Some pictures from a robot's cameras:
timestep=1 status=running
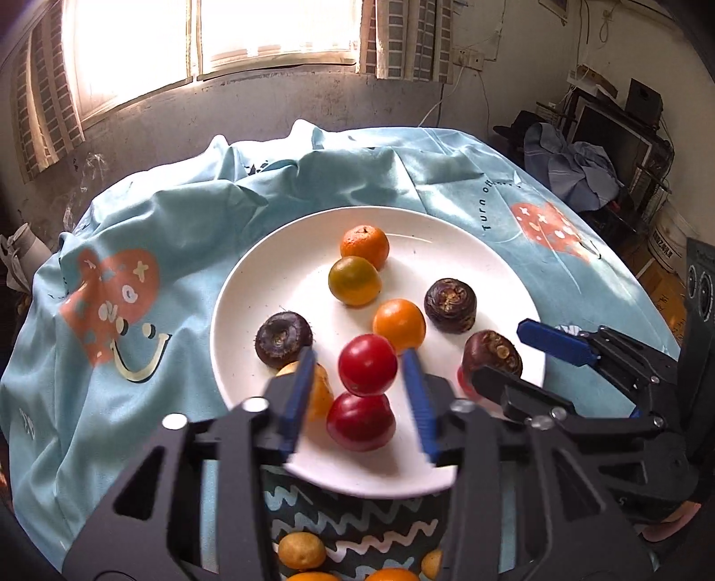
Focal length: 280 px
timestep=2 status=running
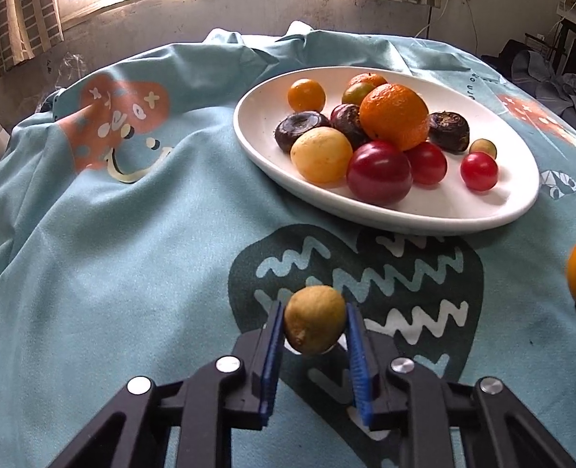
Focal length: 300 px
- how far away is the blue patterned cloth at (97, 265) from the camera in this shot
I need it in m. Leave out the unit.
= 0.157
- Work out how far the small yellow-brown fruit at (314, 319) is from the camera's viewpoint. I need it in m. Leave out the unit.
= 0.107
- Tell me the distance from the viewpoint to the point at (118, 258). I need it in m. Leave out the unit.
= 0.162
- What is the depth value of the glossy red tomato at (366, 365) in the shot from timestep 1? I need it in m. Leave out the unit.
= 0.108
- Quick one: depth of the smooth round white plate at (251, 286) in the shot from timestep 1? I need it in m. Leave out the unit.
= 0.214
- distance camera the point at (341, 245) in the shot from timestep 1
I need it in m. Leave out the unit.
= 0.244
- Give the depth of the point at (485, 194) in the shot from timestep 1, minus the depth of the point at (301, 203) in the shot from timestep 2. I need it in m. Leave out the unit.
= 0.170
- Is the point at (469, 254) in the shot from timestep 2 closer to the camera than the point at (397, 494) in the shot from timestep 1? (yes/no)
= No.
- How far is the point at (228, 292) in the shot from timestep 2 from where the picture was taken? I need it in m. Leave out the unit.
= 0.142
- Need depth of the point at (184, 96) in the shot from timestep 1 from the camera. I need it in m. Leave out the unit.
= 0.609
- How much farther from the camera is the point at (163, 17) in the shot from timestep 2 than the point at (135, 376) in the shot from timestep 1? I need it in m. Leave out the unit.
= 0.567
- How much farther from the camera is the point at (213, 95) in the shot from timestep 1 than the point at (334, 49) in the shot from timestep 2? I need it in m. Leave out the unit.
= 0.313
